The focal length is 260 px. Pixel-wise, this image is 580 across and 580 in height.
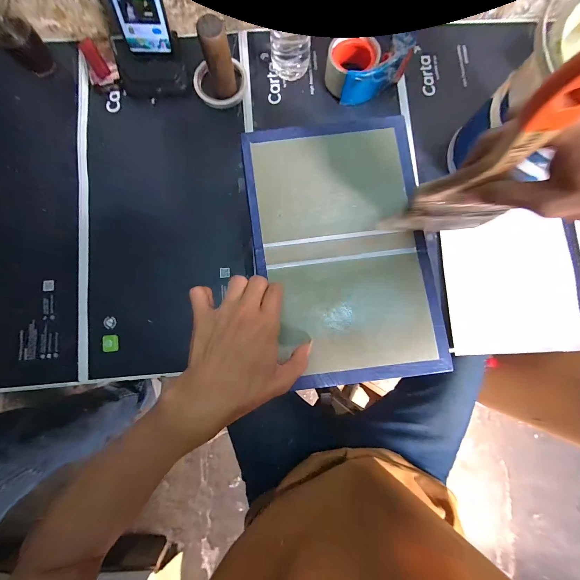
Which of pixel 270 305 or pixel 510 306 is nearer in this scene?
pixel 270 305

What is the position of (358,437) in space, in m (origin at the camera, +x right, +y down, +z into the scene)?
(0.136, 0.295, 0.519)

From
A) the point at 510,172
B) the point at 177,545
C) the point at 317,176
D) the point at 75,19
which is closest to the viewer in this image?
the point at 510,172

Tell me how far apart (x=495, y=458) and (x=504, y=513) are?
23.9 centimetres

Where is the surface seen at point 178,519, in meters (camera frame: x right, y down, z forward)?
(-0.495, 1.016, 1.137)

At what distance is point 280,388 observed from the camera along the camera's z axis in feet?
0.80

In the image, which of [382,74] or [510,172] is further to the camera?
[382,74]

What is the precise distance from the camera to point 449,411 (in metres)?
0.48

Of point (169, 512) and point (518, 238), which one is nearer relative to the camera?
point (518, 238)

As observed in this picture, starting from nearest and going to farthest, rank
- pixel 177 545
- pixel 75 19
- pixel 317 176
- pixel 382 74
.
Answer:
pixel 317 176, pixel 382 74, pixel 75 19, pixel 177 545

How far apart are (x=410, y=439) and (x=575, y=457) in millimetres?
1410

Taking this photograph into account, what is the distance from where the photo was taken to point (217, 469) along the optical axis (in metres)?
1.17

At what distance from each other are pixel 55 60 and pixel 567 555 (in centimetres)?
261.8

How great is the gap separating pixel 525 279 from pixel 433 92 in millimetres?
393

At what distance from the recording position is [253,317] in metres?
0.23

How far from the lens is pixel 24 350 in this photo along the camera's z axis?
0.41 metres

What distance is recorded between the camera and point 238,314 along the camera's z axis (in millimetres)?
234

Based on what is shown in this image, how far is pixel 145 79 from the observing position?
0.47 metres

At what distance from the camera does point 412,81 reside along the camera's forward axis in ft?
1.63

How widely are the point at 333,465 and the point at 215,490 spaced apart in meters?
1.05

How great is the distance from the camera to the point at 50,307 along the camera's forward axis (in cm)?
42.6

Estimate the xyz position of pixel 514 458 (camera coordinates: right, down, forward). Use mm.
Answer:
(1072, 810, 1249)

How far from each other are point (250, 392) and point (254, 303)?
7.9cm
